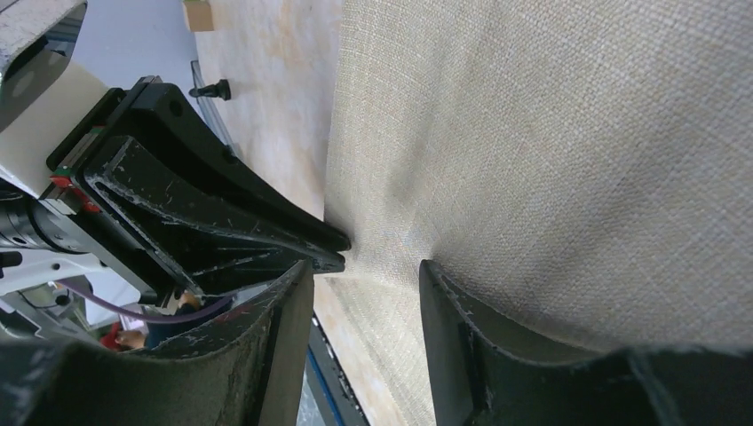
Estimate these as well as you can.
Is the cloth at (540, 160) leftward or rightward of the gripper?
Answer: right
